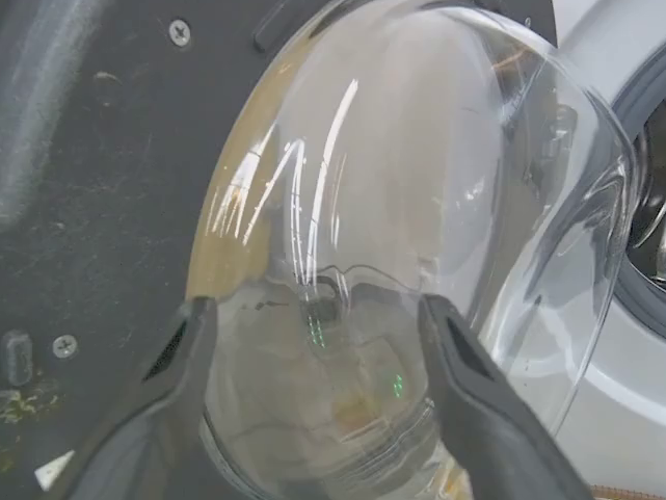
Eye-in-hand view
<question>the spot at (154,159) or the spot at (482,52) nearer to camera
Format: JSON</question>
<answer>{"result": "spot at (154,159)"}</answer>
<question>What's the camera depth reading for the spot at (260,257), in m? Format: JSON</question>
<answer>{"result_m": 0.189}</answer>
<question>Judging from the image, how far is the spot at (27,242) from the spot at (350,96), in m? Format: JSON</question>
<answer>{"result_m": 0.122}</answer>
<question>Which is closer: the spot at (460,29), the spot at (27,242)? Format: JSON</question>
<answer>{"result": "spot at (27,242)"}</answer>
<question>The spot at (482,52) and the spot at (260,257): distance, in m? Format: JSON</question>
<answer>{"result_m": 0.132}</answer>
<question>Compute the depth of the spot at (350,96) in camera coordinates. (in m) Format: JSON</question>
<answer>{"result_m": 0.196}</answer>
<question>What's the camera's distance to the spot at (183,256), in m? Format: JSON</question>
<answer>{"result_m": 0.188}</answer>
